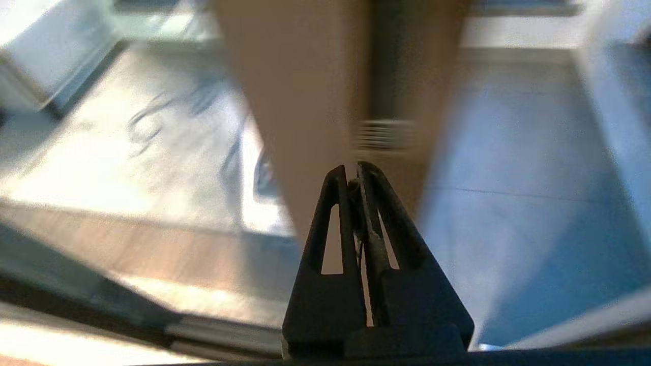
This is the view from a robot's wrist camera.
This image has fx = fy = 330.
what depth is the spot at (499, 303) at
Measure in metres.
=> 1.015 metres
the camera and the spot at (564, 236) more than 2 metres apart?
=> no
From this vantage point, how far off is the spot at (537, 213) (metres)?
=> 1.152 metres
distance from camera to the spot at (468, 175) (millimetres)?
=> 1262 millimetres
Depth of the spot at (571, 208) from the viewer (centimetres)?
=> 114.5 centimetres
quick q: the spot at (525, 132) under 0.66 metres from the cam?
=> no
